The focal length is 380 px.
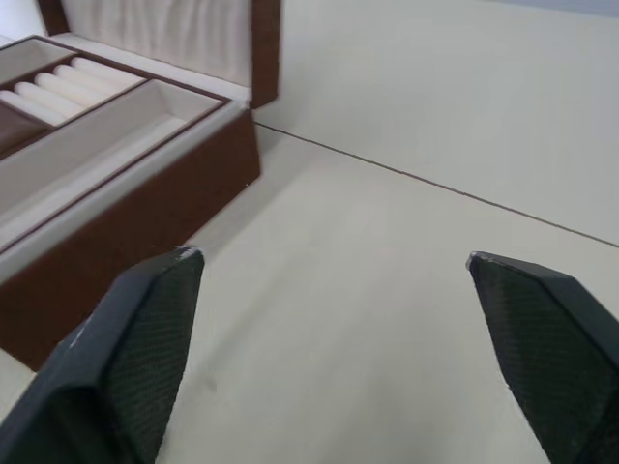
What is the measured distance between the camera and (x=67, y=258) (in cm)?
16.2

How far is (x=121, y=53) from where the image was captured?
0.269 m

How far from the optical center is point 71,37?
0.979 ft

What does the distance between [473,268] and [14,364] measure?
0.202 meters

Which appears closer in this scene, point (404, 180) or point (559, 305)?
point (559, 305)

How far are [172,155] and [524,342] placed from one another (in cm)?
17.2

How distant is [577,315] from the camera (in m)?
0.065

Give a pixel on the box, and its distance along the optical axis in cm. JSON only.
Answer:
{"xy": [117, 213], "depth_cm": 17.5}

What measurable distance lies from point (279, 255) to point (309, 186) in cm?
6.1

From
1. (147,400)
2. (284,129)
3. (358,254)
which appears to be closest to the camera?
(147,400)

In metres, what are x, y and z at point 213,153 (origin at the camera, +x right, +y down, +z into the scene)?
(-0.054, -0.044, 0.215)

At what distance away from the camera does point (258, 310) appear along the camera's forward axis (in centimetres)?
18.9

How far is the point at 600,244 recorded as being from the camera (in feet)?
0.680

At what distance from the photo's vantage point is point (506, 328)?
0.278 ft

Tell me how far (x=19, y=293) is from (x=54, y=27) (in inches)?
10.36

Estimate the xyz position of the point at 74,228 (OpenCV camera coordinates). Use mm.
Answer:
(-100, -1, 160)

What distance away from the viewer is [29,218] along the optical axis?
0.575 ft

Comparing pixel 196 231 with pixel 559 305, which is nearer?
pixel 559 305
